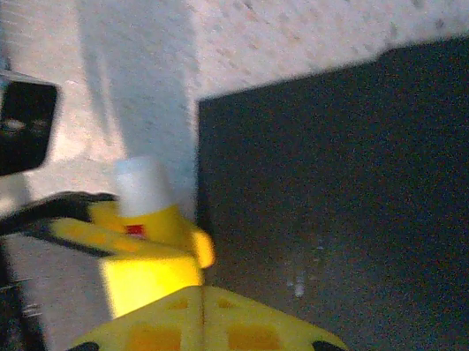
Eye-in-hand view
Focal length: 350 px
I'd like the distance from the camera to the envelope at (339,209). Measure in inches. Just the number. 4.7
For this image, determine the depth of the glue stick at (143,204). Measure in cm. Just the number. 14.0
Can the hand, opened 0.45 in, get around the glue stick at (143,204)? No
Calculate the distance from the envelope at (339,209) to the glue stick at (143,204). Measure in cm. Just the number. 7.4
